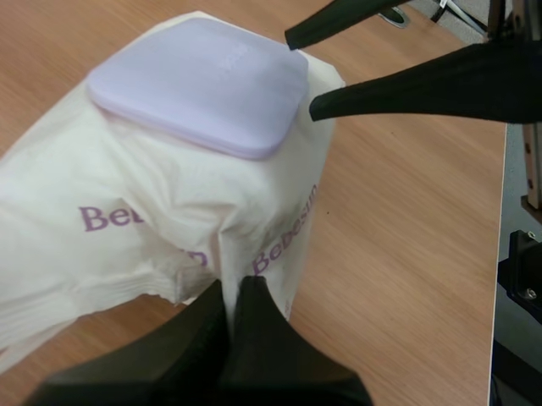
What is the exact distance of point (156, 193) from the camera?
10.4cm

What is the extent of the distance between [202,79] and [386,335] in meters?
0.171

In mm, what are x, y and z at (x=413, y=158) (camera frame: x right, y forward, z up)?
(130, 311, 42)

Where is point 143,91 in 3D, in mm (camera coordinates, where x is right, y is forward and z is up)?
(-45, 111, 37)

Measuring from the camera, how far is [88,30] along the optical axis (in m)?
0.247

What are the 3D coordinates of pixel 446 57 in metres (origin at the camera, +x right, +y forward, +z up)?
(0.053, 0.101, 0.045)

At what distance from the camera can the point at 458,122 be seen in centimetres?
39.1

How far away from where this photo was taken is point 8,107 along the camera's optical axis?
0.613ft

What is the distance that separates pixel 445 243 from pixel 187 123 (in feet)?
0.756

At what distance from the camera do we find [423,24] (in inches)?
21.37

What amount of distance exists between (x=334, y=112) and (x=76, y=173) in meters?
0.091

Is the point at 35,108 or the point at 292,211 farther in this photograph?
the point at 35,108

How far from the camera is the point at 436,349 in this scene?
20.2 cm

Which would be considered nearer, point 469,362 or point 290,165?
point 290,165

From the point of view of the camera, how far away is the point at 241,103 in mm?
121

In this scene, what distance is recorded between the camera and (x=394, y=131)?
32.5cm

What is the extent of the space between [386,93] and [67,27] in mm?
248

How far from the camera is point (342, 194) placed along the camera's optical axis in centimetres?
24.8

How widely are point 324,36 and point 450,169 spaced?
0.865ft

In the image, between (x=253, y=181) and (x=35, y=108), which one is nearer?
(x=253, y=181)

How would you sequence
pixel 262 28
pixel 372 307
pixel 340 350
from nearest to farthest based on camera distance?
pixel 340 350
pixel 372 307
pixel 262 28

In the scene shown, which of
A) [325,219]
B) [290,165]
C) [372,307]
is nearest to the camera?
[290,165]

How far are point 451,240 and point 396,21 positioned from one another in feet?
1.291
